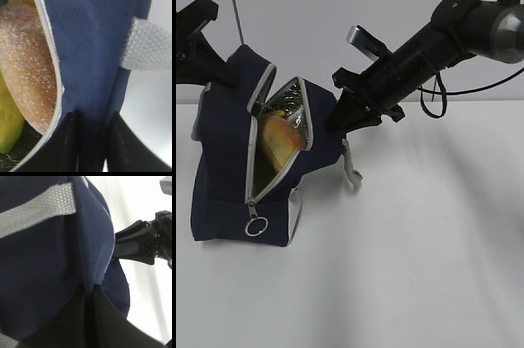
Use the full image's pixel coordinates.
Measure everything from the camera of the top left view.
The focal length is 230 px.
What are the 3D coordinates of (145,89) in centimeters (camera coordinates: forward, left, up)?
(24.0, -6.4, -0.4)

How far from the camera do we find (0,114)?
232 millimetres

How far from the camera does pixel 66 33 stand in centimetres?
10.5

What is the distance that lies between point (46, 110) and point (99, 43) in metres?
0.075

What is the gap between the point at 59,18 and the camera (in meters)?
0.105

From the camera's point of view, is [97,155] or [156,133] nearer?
[97,155]

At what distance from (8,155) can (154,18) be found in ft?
0.680

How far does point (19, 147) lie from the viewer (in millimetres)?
246

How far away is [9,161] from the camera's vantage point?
0.785ft

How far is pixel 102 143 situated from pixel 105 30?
2.05 inches

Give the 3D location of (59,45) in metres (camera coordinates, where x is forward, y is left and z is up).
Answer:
(0.110, 0.013, 0.020)

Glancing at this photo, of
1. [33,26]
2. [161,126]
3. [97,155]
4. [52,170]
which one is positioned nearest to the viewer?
[52,170]

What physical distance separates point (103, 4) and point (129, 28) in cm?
1.5

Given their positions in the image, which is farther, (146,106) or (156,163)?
(146,106)

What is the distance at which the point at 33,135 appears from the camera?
0.246 meters

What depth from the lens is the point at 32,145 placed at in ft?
0.803

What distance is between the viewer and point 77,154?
11.1 centimetres

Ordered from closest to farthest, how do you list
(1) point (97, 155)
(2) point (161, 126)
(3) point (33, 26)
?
(1) point (97, 155) < (3) point (33, 26) < (2) point (161, 126)

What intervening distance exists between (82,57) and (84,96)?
0.060 feet

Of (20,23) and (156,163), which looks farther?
(20,23)

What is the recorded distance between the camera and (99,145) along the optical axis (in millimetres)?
108

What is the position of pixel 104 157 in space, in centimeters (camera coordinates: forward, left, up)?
(11.2, -0.9, -3.5)
